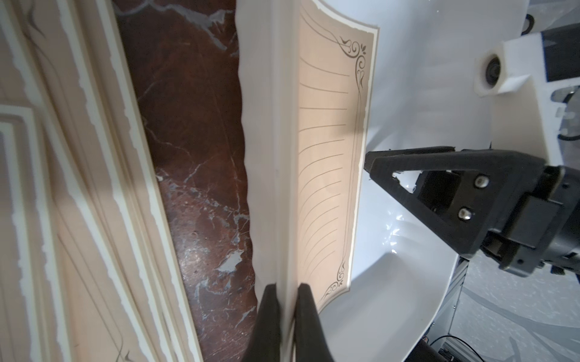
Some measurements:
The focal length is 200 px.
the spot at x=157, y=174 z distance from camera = 11.6 centimeters
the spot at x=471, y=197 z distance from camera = 12.9 centimeters
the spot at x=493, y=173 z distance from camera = 11.9 centimeters
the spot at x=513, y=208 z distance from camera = 12.0 centimeters
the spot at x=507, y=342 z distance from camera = 56.2 centimeters
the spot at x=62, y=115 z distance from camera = 8.8 centimeters
